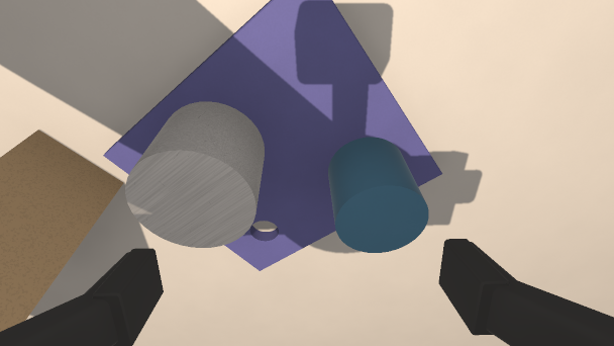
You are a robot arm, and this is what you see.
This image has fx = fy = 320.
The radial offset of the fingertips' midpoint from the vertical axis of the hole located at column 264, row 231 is 2.7 inches.
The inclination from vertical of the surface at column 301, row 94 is 90°.
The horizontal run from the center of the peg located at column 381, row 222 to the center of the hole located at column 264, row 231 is 3.1 inches.
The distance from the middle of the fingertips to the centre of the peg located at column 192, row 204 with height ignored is 1.8 inches.
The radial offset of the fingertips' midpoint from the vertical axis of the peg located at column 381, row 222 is 1.6 inches.
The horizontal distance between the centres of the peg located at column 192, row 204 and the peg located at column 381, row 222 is 3.3 inches.
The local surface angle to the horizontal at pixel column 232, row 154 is 90°.
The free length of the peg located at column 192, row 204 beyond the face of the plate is 1.8 inches.
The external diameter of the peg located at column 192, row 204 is 2.1 inches.
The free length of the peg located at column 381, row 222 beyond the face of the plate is 1.6 inches.
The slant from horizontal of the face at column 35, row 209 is 90°.
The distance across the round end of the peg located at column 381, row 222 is 1.7 inches.
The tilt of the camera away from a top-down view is 36°.
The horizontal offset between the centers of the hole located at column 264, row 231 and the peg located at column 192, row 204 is 2.6 inches.
